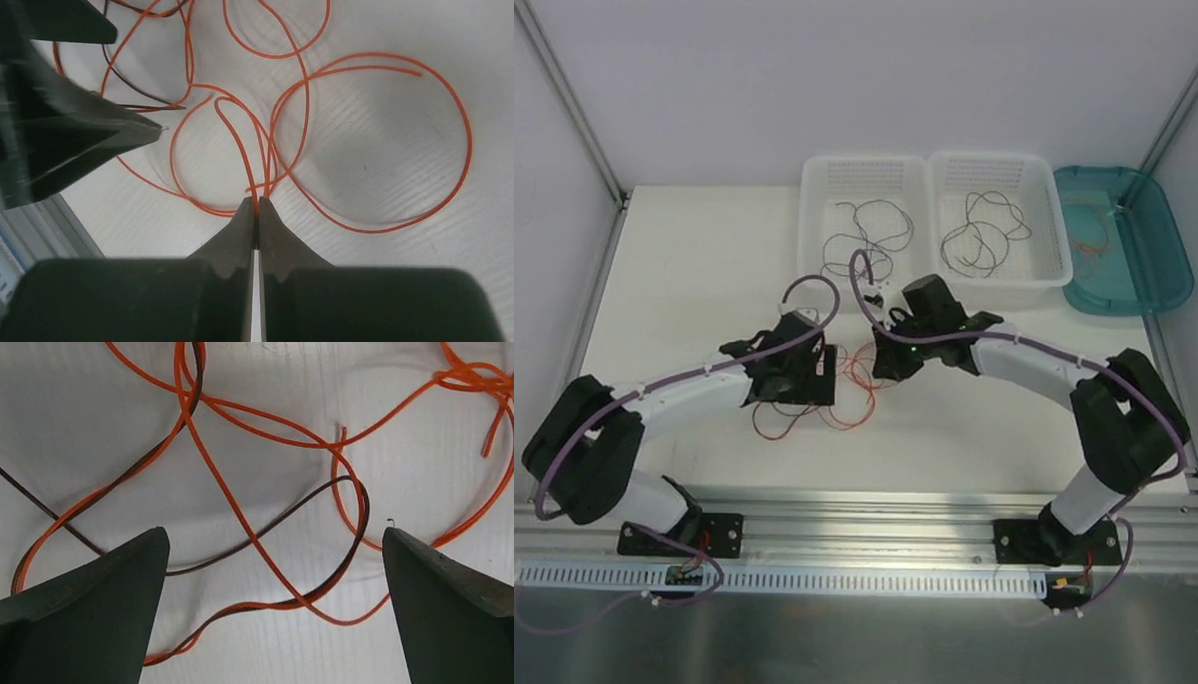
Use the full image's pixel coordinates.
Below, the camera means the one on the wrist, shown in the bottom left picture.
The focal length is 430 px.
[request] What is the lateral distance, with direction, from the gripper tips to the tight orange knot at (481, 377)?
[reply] Should be 8.4 centimeters to the right.
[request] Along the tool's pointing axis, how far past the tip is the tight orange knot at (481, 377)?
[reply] 6.2 centimeters ahead.
